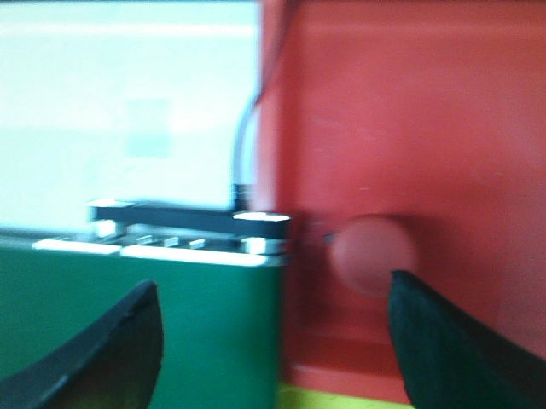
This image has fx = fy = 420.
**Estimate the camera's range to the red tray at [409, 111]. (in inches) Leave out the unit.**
10.1

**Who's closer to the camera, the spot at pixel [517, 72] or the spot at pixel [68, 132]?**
spot at pixel [517, 72]

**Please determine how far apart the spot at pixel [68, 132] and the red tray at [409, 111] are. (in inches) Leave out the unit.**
8.8

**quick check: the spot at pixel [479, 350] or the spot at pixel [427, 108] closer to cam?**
spot at pixel [479, 350]

